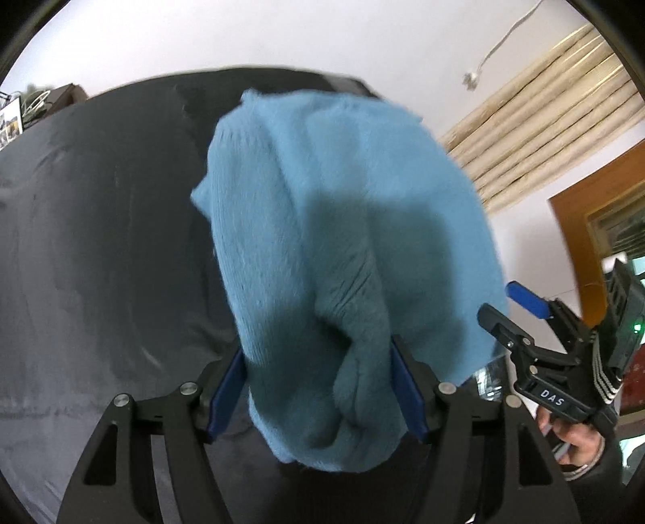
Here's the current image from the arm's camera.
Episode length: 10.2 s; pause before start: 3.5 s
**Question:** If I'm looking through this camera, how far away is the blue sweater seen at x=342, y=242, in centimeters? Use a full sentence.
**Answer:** The camera depth at the blue sweater seen at x=342, y=242 is 10.8 centimeters.

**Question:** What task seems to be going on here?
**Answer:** Handling or folding a garment

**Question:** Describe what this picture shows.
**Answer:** A wide-angle view shows a light blue knit item lying on a black-covered surface between two black gripper fingers with blue pads, while a person's hand holds another black gripper device at the right.

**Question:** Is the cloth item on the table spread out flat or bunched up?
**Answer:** Bunched up

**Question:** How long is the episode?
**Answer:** 10.2 s

